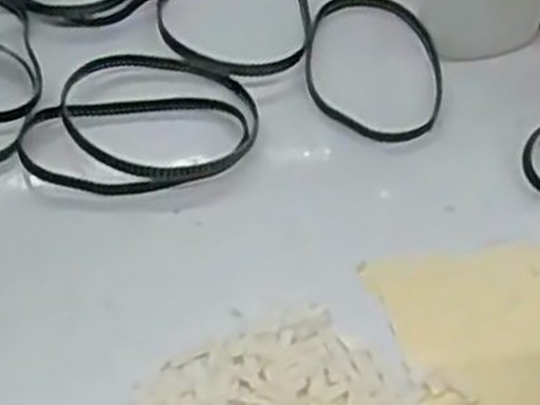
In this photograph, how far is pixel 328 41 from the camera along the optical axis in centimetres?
34.2

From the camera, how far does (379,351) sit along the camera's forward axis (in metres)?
0.268

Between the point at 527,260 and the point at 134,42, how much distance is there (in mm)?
151

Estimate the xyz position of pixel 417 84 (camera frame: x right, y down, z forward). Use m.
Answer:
(0.051, -0.041, 0.333)

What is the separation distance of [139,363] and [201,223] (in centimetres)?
5.2

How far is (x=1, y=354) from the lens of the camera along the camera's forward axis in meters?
0.261

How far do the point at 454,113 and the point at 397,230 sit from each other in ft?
0.178

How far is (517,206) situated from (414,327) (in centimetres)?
6.0

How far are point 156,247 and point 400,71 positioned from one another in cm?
11.2

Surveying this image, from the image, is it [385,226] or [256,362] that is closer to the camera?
[256,362]

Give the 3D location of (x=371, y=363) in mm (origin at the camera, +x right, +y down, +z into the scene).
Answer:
(29, 45, 265)

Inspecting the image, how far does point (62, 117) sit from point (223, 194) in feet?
0.190

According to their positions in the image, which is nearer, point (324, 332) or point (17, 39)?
point (324, 332)

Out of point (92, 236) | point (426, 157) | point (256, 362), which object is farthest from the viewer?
point (426, 157)

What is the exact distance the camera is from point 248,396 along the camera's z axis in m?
0.248

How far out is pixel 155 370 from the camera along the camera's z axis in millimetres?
260

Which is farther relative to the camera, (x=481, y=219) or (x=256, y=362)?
(x=481, y=219)

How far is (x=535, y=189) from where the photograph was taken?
31.1cm

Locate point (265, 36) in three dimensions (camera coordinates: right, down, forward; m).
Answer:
(-0.002, -0.059, 0.339)

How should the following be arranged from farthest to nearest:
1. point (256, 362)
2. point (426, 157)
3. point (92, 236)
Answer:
point (426, 157), point (92, 236), point (256, 362)

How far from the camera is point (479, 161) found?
318 mm

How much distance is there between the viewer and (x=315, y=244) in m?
0.294

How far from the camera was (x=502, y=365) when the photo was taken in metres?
0.272
